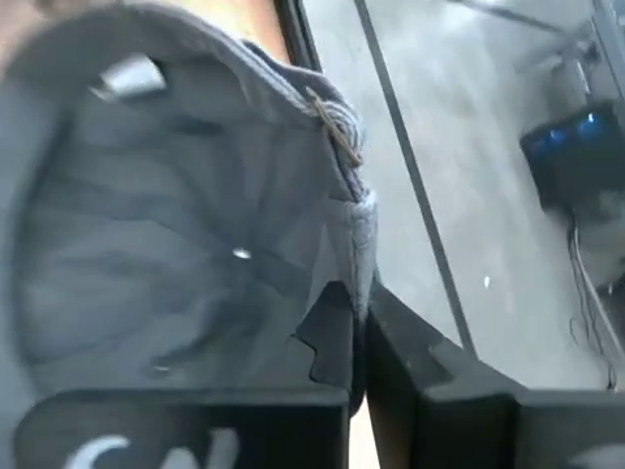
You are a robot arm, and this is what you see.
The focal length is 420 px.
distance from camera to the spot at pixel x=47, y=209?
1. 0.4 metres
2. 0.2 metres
2
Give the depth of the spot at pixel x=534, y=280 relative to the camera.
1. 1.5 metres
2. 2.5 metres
2
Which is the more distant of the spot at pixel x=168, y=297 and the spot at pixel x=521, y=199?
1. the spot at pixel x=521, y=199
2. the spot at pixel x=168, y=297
1
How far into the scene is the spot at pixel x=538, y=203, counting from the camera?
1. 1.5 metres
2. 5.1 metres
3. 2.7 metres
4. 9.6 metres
3
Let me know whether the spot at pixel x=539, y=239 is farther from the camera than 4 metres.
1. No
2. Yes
1
